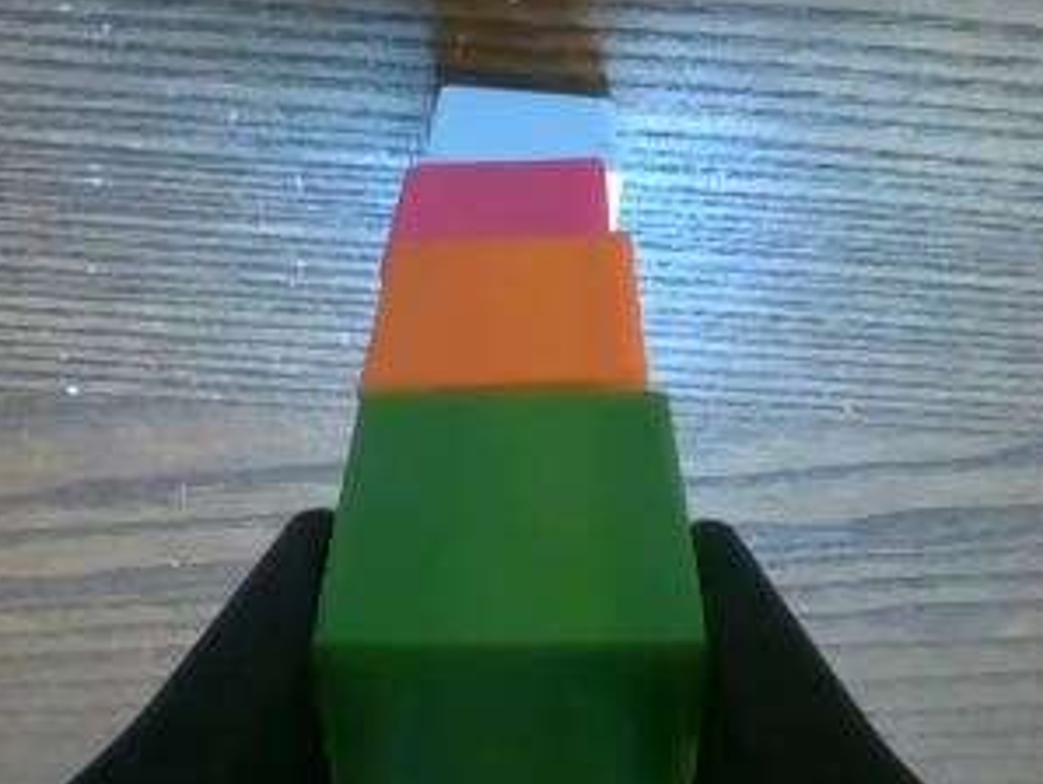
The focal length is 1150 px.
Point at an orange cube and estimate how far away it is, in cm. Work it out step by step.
Location: (505, 309)
Endpoints: (378, 316), (637, 312)
Size in the image = √((637 − 378)² + (316 − 312)²) = 259 px
Real size ≈ 2.4 cm
Distance = focal length × real size / size in the image = 1150 × 2.4 / 259 = 10.7 cm
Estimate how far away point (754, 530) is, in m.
0.209
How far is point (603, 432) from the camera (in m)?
0.090
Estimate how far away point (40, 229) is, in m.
0.182
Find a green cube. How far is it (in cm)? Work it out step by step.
Location: (512, 603)
Endpoints: (320, 619), (701, 619)
Size in the image = 701 − 320 = 381 px
Real size ≈ 2.5 cm
Distance = focal length × real size / size in the image = 1150 × 2.5 / 381 = 7.5 cm
